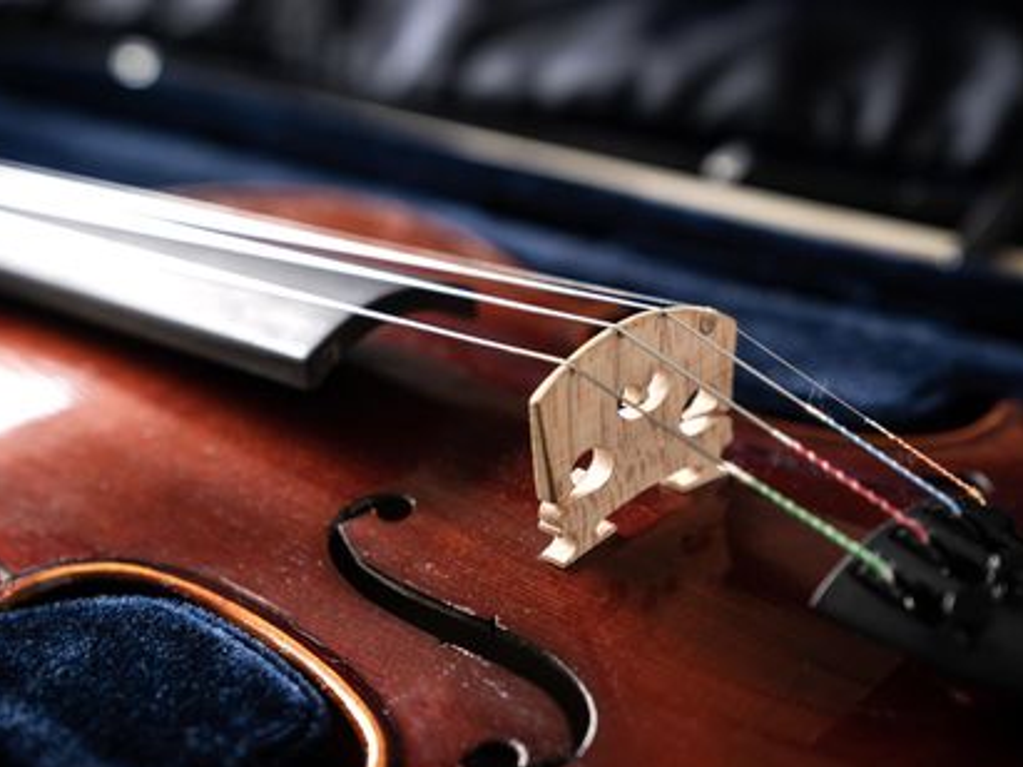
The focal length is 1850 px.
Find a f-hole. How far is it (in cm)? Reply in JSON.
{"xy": [474, 641], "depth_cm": 26.2}
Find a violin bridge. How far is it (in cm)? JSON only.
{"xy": [633, 429], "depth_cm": 27.0}
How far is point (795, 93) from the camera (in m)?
0.395
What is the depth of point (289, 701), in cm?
25.9
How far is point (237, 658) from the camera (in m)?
0.266
